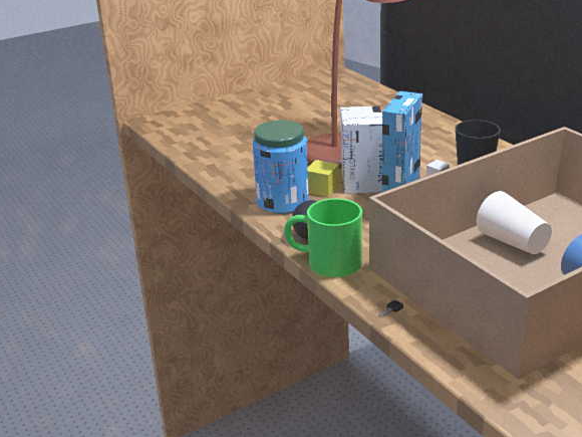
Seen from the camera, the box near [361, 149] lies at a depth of 1.39 metres.
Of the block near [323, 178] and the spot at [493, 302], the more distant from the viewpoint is the block near [323, 178].
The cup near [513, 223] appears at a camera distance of 1.21 metres.
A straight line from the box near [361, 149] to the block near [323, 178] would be 0.08 metres long.
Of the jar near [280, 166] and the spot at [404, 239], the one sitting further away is the jar near [280, 166].
